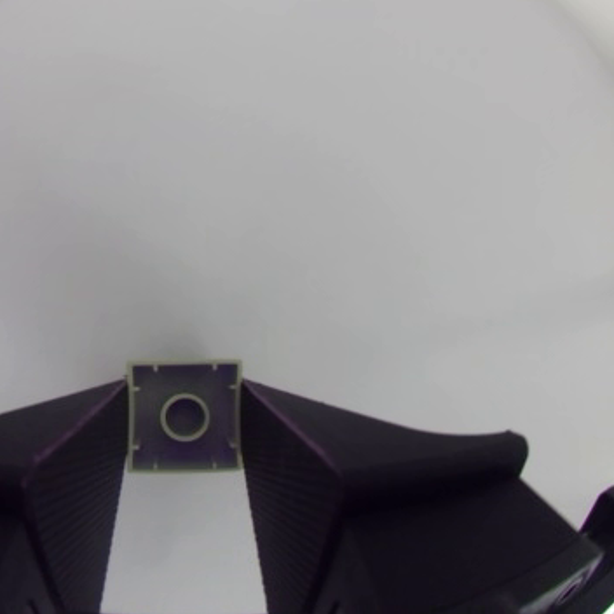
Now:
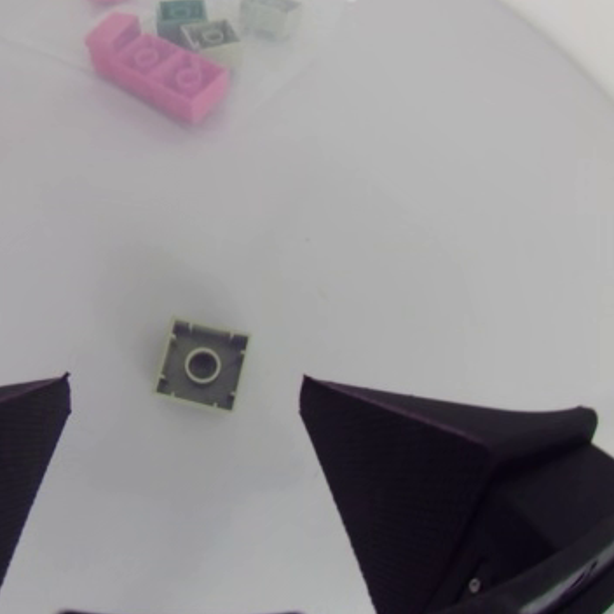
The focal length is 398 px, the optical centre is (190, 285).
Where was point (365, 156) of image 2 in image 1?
[39, 10]
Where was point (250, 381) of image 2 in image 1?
out of view
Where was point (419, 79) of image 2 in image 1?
out of view
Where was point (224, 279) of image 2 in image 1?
out of view
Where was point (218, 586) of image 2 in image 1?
out of view
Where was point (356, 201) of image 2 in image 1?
[10, 53]
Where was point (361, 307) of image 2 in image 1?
out of view
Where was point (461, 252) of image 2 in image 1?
[142, 67]
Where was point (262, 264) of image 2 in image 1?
out of view
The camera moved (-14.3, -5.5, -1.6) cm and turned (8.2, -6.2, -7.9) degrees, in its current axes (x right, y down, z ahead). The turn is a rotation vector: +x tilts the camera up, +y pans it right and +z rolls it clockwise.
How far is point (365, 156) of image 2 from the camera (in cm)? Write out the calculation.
Match in image 1: (39, 10)
Lens distortion: too large to triangulate
Depth ≈ 20.5 cm
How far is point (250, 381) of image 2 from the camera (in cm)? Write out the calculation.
Match in image 1: out of view, so can't triangulate
Depth ≈ 16.5 cm
